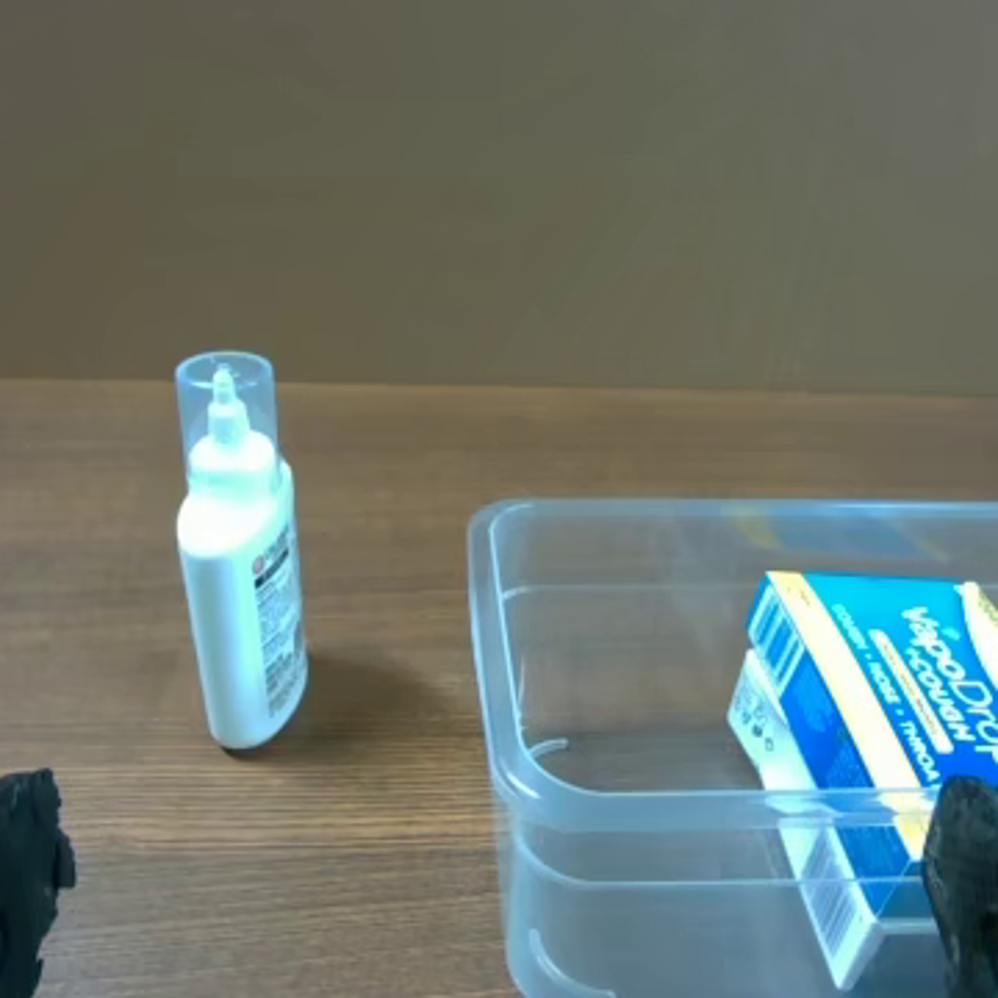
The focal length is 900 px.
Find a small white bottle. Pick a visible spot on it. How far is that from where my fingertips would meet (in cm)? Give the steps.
Where the fingertips would meet: at (493, 819), depth ≈ 9.5 cm
Small white bottle: at (237, 514), depth ≈ 28.6 cm
Forward = object depth − fingertip depth = 28.6 − 9.5 = 19.1 cm
Right of the fingertips ≈ -8.3 cm
Down from the fingertips ≈ -2.9 cm
Straight-line distance = √(forward² + right² + down²) = √(19.1² + (-8.3)² + (-2.9)²) = 21.0 cm
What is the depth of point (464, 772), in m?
0.327
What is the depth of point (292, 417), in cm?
57.3
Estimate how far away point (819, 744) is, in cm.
26.4
